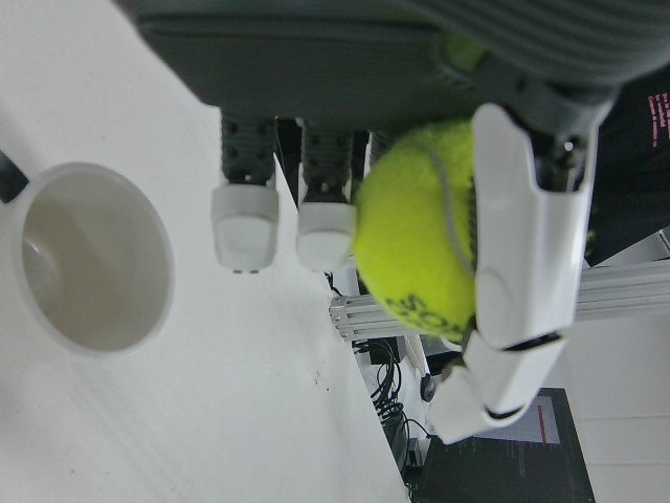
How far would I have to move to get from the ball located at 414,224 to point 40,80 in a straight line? 29.8 cm.
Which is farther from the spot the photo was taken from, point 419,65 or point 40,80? Point 40,80.
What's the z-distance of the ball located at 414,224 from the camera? 10.5 cm.
